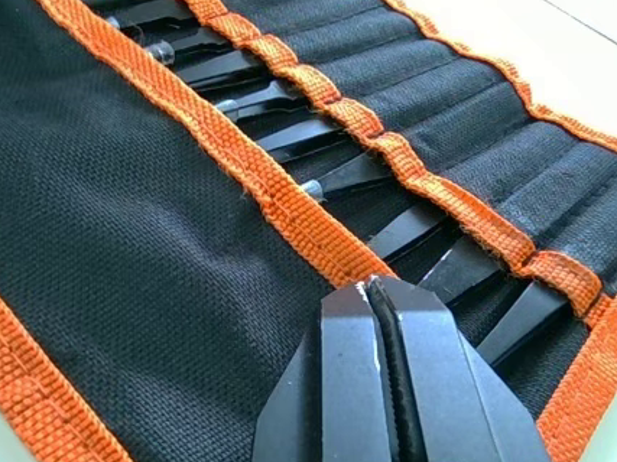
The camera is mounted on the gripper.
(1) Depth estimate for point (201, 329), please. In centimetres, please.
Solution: ~10.3 centimetres
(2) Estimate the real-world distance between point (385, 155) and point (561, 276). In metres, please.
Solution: ~0.049 metres
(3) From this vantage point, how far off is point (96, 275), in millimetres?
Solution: ~105 millimetres
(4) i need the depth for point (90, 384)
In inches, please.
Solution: ~3.7 inches
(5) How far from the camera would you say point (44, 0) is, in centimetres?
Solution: ~14.3 centimetres
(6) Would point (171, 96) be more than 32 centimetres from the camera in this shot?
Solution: no
